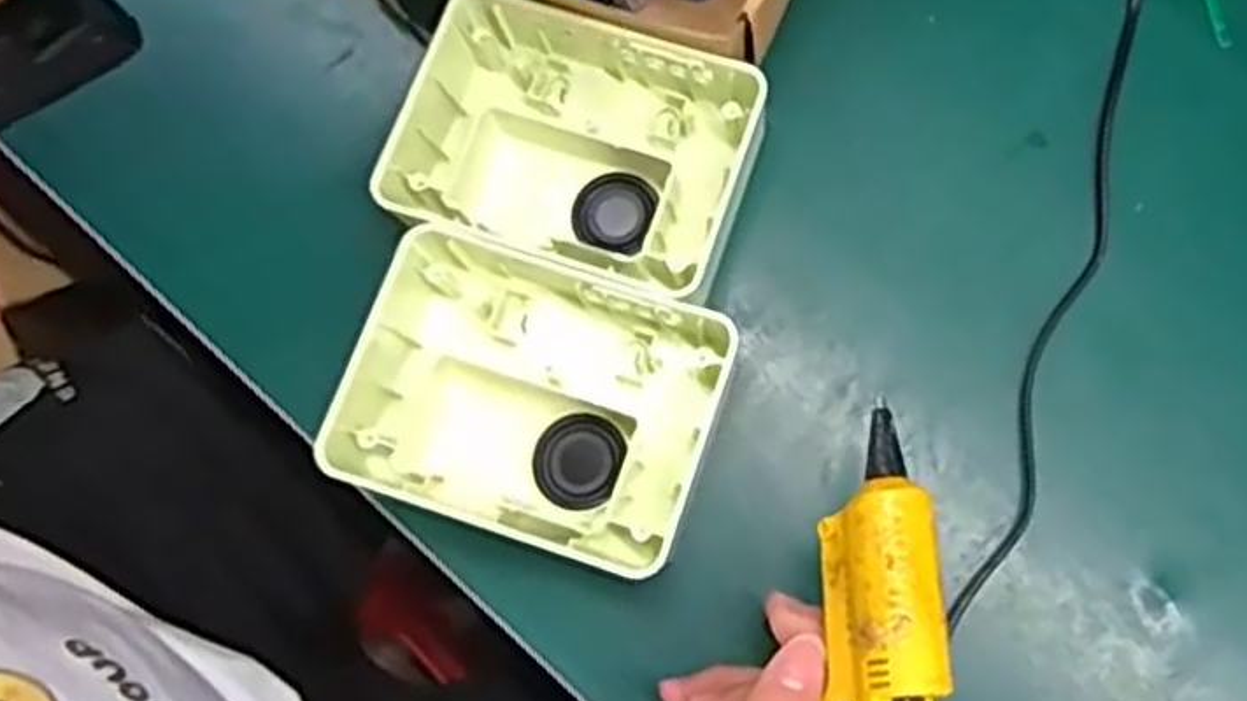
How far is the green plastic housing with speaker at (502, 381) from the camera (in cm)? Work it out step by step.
Edge pixels: (353, 346), (702, 463)
Real span ≈ 14.8 cm
Span in pixels = √((702 − 353)² + (463 − 346)²) = 368 px
Focal length ≈ 1160 px
Depth = focal length × real span / span in pixels = 1160 × 14.8 / 368 = 46.7 cm
